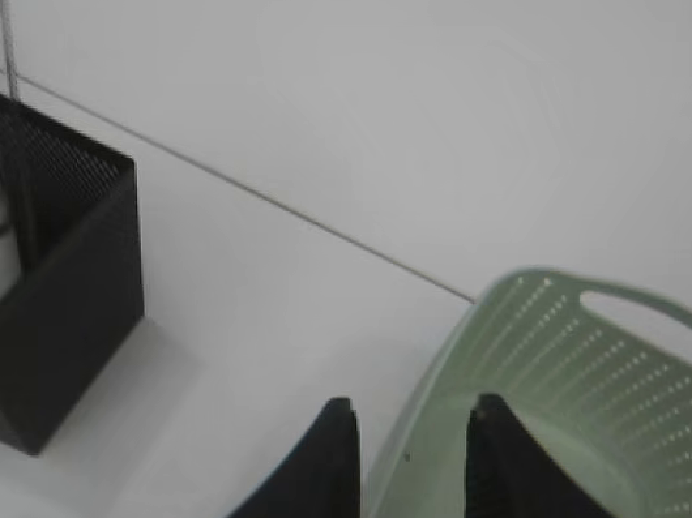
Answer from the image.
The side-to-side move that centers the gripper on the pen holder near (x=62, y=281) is 9.9 centimetres left.
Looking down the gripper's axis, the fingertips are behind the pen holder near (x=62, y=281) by 7.2 centimetres.
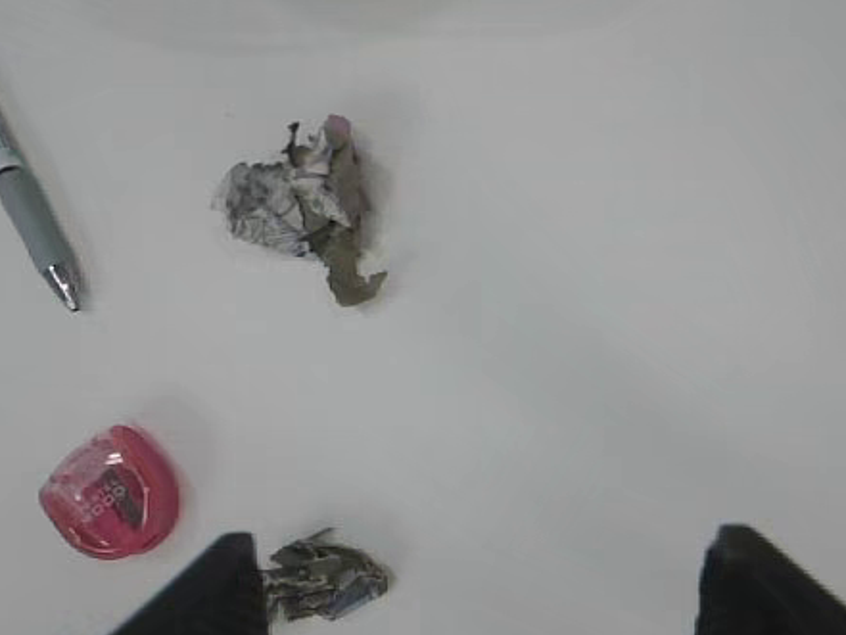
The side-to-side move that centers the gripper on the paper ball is 4.6 centimetres left.
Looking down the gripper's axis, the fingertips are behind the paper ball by 14.5 centimetres.
